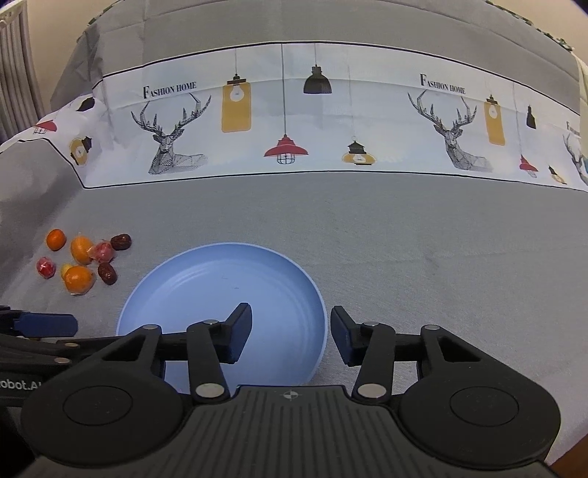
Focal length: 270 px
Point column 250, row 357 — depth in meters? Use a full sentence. Seen from the camera, point column 250, row 357 lies at a depth of 0.230 metres.
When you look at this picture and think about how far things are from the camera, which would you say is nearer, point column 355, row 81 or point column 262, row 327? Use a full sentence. From the camera's viewpoint, the closer of point column 355, row 81 and point column 262, row 327 is point column 262, row 327.
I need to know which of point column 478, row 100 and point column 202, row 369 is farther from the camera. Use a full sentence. Between point column 478, row 100 and point column 202, row 369, the more distant from the lens is point column 478, row 100.
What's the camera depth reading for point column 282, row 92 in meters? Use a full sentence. The estimated depth of point column 282, row 92 from the camera is 0.503 metres.
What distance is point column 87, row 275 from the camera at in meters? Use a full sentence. The estimated depth of point column 87, row 275 from the camera is 0.282 metres.
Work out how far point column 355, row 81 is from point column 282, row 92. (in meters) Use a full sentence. A straight line from point column 355, row 81 to point column 282, row 92 would be 0.156 metres long.
